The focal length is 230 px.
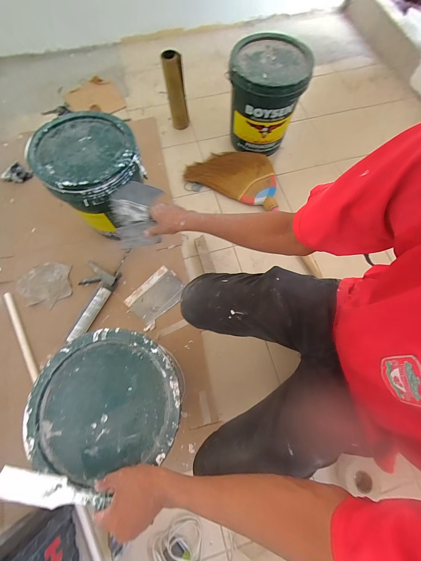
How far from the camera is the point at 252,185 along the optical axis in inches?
39.97

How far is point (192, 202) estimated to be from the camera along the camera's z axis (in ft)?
3.490

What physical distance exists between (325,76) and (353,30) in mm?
499

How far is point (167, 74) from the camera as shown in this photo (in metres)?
1.050

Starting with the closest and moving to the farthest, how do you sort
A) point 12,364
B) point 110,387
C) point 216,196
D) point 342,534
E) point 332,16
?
point 342,534 < point 110,387 < point 12,364 < point 216,196 < point 332,16

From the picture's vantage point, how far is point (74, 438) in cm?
45.1

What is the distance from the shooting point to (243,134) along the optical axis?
1.039 metres

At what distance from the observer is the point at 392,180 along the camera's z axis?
23.0 cm

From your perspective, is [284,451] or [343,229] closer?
[343,229]

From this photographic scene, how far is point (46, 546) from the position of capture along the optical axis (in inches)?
21.71

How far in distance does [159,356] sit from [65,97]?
5.594ft

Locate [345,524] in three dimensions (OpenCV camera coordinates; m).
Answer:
(0.146, 0.264, 0.248)

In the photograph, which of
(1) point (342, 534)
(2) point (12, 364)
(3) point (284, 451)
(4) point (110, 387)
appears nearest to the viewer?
(1) point (342, 534)

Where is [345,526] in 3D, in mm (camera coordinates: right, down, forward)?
(144, 264, 246)

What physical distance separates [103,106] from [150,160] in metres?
0.632

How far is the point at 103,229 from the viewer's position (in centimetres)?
89.7

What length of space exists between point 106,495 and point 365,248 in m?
0.568

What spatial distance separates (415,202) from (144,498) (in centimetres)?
54.0

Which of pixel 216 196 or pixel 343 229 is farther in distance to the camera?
pixel 216 196

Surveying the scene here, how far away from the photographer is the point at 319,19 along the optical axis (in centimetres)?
150.4

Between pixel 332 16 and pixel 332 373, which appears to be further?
pixel 332 16

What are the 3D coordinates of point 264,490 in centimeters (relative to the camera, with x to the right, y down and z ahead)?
(7.7, 29.8, 32.5)

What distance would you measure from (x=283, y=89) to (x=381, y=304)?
2.909 ft
